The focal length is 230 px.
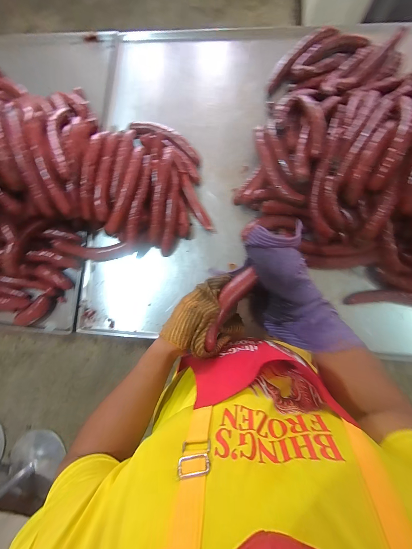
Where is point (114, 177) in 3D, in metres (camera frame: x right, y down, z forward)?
(-0.257, -0.275, 0.640)

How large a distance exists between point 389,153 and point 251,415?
2.075ft

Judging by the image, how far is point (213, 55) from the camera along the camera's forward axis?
91.1 cm

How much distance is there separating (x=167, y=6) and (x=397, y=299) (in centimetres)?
276.8

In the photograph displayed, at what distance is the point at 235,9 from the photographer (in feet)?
5.987

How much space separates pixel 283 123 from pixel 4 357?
1.949 metres

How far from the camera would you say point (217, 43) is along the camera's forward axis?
920mm

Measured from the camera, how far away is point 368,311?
678 mm

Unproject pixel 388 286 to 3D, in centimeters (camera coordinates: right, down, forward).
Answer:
(52.1, 3.5, 64.7)

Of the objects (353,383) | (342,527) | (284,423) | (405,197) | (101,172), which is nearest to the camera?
(342,527)

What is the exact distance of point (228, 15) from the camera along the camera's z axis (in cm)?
185.0

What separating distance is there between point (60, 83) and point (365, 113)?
1136mm

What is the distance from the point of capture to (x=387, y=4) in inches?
46.52

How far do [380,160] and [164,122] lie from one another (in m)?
0.704

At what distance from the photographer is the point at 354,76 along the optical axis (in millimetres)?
671

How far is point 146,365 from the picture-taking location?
0.429 meters

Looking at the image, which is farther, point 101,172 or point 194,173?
point 194,173

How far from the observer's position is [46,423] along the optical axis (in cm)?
139.9

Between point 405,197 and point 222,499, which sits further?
point 405,197

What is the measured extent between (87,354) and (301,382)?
141.9 cm

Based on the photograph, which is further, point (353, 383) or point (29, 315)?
point (29, 315)

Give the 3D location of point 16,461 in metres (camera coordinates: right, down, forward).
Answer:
(-1.117, 1.102, 1.334)

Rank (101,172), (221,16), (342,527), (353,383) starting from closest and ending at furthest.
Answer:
(342,527) → (353,383) → (101,172) → (221,16)
